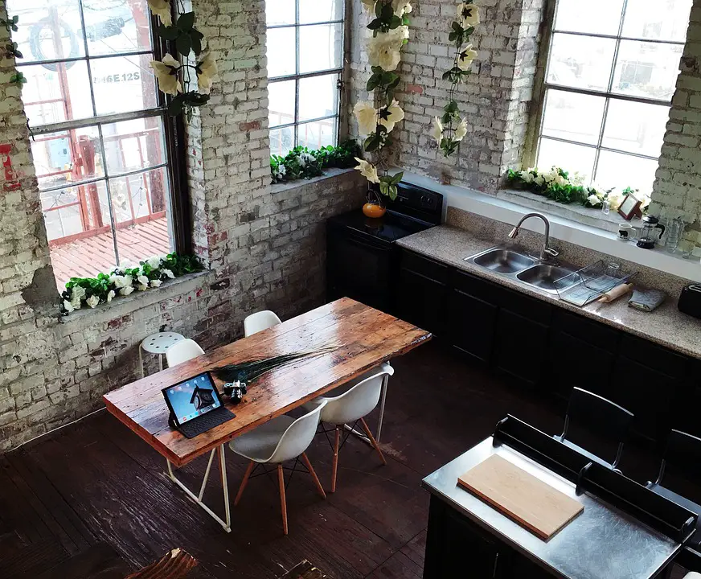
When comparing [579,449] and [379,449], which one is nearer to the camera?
[579,449]

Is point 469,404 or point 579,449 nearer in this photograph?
point 579,449

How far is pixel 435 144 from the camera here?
20.4ft

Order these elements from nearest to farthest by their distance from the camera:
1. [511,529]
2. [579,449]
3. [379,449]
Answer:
[511,529] → [579,449] → [379,449]

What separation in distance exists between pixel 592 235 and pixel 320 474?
8.79 ft

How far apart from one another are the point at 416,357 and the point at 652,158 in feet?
7.92

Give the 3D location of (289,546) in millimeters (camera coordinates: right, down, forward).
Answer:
(-358, 1495, 4172)

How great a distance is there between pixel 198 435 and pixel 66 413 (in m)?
1.86

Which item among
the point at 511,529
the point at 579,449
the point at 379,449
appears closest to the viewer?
the point at 511,529

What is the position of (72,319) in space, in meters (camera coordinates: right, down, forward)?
(-1.90, 0.21, 4.89)

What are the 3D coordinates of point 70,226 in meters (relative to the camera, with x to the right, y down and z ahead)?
(-1.93, -0.43, 4.93)

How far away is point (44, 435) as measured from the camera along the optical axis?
504 cm

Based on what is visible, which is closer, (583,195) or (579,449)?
(579,449)

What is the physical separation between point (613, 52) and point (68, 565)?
4973 millimetres

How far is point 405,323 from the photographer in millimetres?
4961

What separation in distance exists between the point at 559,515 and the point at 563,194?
10.2ft

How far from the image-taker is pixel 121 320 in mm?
5195

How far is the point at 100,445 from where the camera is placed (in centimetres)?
499

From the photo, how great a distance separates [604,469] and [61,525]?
313cm

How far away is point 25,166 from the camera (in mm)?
4430

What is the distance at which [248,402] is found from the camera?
405 centimetres

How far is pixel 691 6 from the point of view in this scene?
4.70m

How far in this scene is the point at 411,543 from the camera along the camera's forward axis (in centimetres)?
422
